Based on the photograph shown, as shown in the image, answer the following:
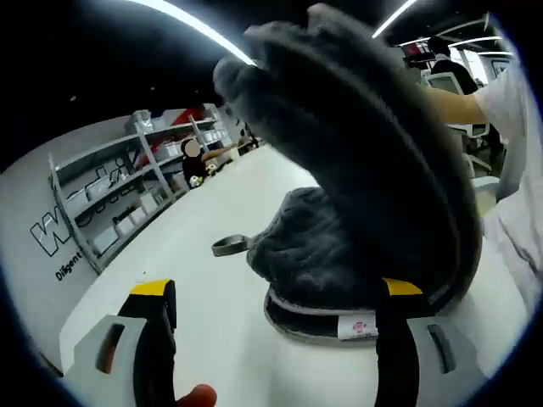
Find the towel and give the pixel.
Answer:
(355, 186)

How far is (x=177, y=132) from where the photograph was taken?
317.2cm

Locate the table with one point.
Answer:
[211, 211]

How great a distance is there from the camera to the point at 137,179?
7.625ft

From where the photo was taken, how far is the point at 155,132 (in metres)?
2.275

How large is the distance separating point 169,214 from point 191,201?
0.529ft

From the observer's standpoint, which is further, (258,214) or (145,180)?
(145,180)

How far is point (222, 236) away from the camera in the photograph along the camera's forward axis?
33.8cm

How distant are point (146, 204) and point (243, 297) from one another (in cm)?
261.8

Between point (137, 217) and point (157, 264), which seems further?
point (137, 217)

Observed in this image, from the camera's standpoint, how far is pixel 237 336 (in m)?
0.132

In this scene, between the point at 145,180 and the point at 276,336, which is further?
the point at 145,180

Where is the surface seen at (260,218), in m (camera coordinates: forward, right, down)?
(0.341, -0.028, 0.028)

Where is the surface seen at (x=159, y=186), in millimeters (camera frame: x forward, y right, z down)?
(2321, -1738, -252)

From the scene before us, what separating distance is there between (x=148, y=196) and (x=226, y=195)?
89.28 inches

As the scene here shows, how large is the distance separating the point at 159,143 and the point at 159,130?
0.727 m

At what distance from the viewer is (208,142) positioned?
359.4 cm

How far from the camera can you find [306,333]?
4.23 inches

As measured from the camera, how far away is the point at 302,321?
0.116 meters
